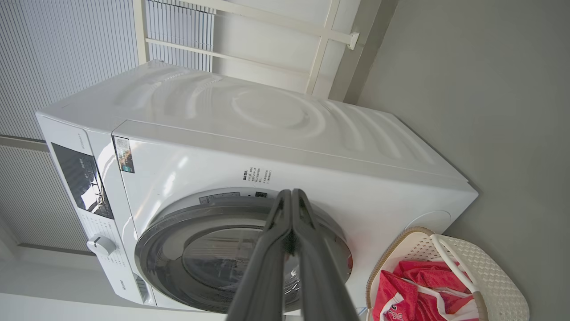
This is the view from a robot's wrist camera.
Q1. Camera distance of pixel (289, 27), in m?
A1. Pixel (289, 27) sits about 1.111 metres away.

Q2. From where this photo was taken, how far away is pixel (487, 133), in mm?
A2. The camera is 496 millimetres from pixel (487, 133).

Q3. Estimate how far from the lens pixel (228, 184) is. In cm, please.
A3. Maybe 42.4 centimetres.

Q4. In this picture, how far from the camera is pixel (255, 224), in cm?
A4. Around 43.1 centimetres.

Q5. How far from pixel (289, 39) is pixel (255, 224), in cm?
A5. Roughly 114.3 centimetres.

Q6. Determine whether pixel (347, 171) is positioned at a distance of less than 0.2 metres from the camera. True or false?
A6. False

